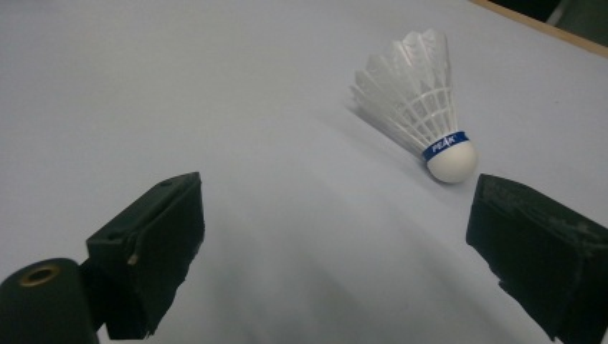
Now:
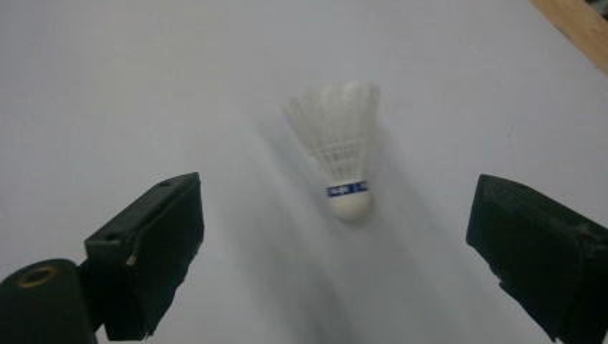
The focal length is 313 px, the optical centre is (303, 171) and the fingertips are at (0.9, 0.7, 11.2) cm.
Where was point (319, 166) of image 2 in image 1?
[406, 133]
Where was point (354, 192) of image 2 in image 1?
[461, 142]
